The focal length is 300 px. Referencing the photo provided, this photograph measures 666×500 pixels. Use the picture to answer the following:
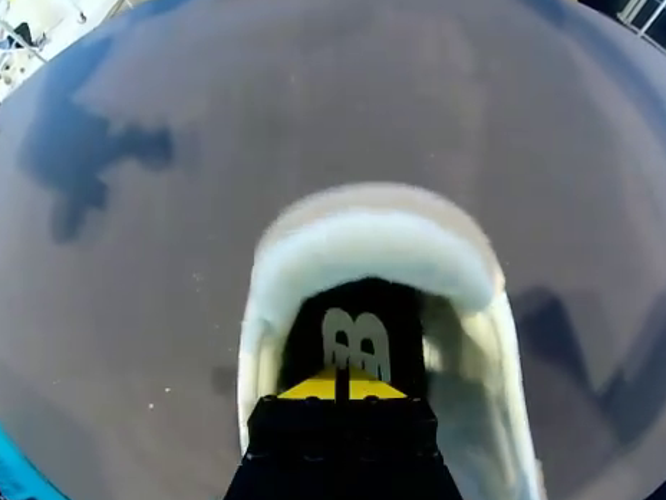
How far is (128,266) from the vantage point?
7.01 inches

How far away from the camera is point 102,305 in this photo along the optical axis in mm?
176

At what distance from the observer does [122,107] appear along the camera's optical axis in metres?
0.209

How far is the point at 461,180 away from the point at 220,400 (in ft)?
0.636

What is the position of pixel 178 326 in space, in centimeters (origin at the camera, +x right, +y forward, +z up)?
(-9.6, 16.7, -4.7)

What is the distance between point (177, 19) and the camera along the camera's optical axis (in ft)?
0.749

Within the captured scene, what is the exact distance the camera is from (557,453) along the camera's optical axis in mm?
126

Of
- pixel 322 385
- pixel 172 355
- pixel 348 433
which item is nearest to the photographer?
pixel 348 433

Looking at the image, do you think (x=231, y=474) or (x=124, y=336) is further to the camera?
(x=124, y=336)

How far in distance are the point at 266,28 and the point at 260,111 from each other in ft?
0.322

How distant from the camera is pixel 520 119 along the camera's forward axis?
0.552 ft

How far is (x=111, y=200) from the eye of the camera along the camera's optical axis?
0.624ft

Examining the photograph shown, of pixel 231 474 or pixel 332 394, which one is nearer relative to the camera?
pixel 332 394

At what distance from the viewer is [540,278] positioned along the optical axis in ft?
0.491

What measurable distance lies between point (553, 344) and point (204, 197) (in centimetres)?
23.6

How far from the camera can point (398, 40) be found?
7.44 inches

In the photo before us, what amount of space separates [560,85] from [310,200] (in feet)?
0.746

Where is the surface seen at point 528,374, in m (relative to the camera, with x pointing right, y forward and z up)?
(0.114, 0.140, -0.073)

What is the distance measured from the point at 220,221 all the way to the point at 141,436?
0.550ft

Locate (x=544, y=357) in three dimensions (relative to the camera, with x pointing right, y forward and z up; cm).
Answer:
(12.6, 14.1, -6.4)

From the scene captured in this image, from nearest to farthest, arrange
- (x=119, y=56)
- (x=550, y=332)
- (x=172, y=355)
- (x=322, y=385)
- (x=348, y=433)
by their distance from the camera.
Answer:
(x=348, y=433) < (x=322, y=385) < (x=550, y=332) < (x=172, y=355) < (x=119, y=56)

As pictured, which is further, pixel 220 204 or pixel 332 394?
pixel 220 204

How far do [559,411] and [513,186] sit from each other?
5.87 inches
